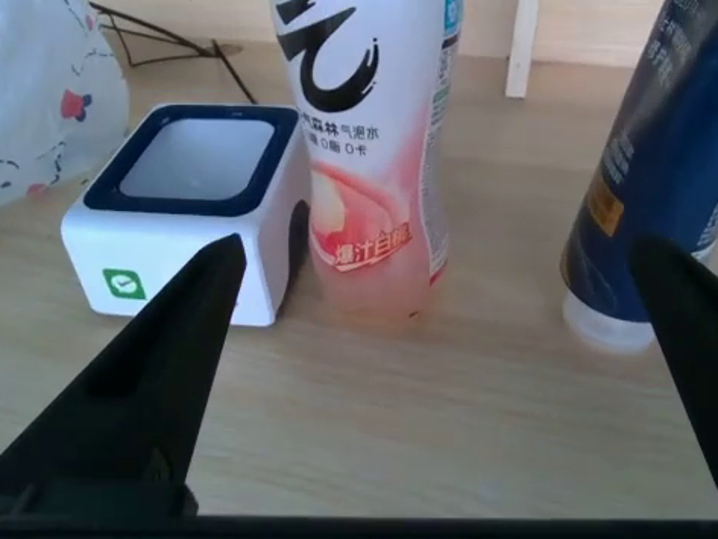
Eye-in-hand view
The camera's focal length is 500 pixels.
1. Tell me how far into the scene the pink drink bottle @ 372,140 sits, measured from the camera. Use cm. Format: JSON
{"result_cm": 17.3}
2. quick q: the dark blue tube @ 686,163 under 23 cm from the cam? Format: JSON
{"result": true}
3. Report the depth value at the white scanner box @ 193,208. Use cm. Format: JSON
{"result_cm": 22.1}
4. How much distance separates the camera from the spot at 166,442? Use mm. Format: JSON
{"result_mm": 85}
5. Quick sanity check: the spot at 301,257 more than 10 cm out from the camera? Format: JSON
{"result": true}
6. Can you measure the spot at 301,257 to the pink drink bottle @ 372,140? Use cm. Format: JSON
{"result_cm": 11.3}
